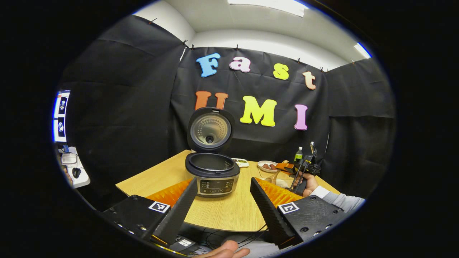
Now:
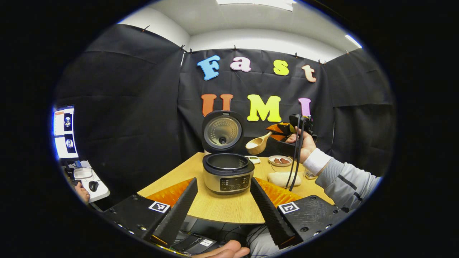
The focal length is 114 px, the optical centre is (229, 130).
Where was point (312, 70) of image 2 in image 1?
[313, 77]
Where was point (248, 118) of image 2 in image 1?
[241, 119]
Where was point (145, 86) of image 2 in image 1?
[141, 77]
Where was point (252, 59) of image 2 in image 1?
[253, 60]
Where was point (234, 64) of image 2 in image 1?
[234, 63]
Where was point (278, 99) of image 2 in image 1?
[274, 103]
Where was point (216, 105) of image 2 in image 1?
[209, 103]
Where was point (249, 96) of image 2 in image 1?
[244, 98]
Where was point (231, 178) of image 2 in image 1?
[213, 181]
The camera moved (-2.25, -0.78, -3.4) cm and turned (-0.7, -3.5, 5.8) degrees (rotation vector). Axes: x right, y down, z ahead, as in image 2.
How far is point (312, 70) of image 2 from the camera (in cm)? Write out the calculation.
In image 1: (313, 77)
Lens distortion: too large to triangulate
Estimated depth ≈ 94.9 cm
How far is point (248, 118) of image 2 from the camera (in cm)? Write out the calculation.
In image 1: (241, 119)
Lens distortion: small
With the camera's turn undone = (241, 119) rotated by (0.7, 3.5, -5.8) degrees = (247, 116)
Shift in y = 116 − 118 = -2 px, too small to triangulate
Estimated depth ≈ 110.3 cm
